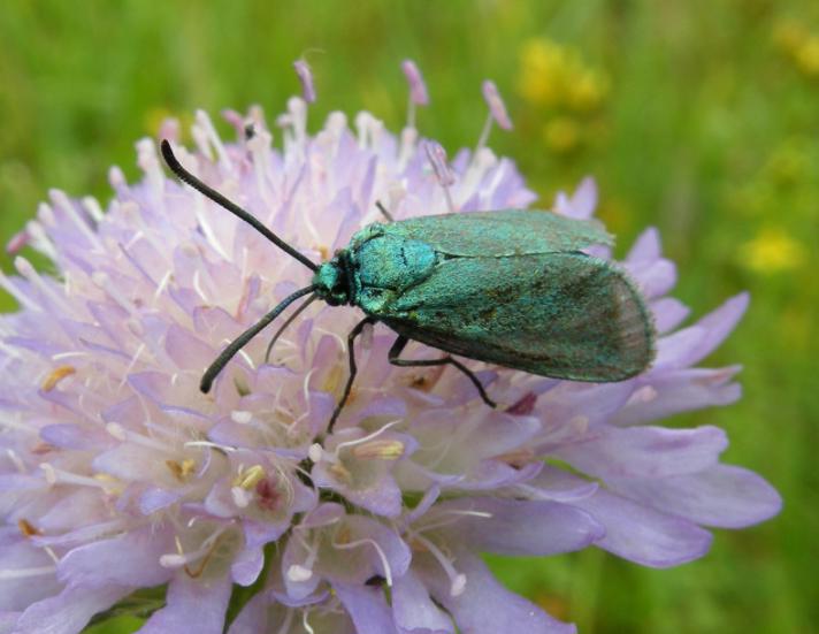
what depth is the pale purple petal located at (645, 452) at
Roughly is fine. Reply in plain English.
It's about 8 cm away.
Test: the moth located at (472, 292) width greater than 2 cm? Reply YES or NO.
NO
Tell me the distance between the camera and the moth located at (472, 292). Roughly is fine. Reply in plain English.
7 cm, roughly.
